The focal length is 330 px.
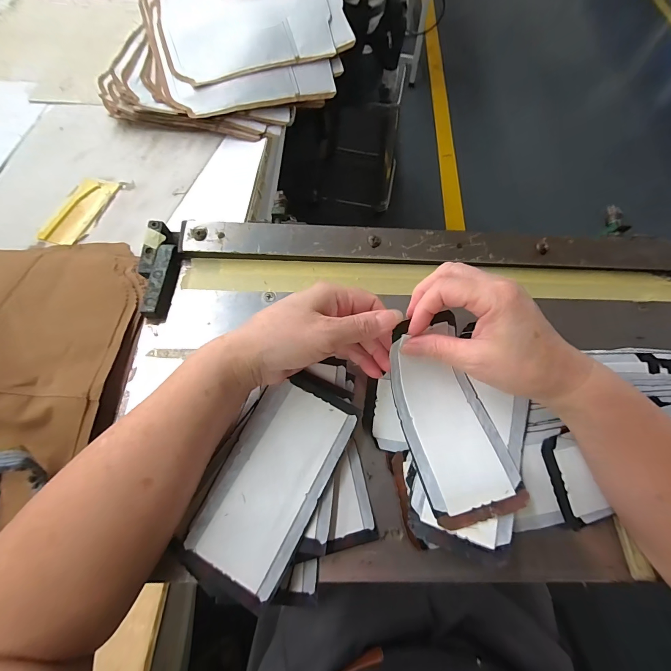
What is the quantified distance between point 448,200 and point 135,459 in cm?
177.3

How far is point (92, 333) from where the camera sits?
0.396 metres

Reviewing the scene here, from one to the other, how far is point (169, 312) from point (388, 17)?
120.9cm

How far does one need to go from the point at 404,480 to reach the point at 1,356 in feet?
1.437

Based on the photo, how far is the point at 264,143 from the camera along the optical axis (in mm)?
608

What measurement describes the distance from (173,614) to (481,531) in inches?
13.76

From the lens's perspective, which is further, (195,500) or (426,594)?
(426,594)

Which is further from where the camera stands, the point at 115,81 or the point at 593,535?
the point at 115,81

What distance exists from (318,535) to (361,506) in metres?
0.039

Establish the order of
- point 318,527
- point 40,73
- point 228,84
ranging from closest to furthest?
point 318,527 < point 228,84 < point 40,73

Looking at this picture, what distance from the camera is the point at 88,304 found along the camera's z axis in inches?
16.32

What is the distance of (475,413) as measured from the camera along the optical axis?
273 millimetres

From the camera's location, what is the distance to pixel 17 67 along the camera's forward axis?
2.358 ft

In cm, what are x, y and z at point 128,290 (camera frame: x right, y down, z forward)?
(-27.9, -6.1, 44.4)

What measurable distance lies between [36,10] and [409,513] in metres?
1.353

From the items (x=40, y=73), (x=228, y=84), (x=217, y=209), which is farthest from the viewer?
(x=40, y=73)

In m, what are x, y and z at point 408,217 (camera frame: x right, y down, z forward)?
(0.342, -0.553, 1.544)

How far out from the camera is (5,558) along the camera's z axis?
0.177m

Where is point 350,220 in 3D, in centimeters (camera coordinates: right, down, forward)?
(7.4, -58.8, 168.2)

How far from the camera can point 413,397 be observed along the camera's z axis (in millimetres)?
278

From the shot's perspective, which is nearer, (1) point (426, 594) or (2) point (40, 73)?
(1) point (426, 594)

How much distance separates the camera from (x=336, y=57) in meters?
0.635

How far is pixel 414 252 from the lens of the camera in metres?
0.352
